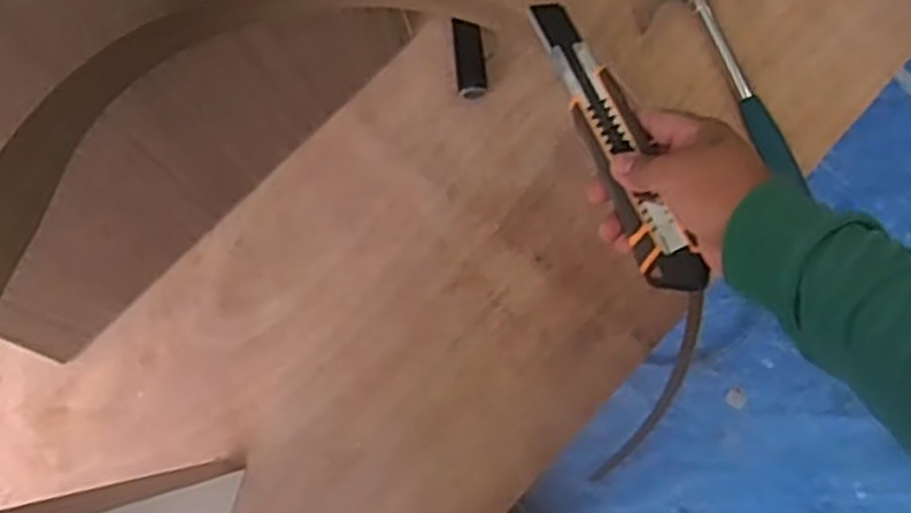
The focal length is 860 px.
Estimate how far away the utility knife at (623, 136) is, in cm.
59.5
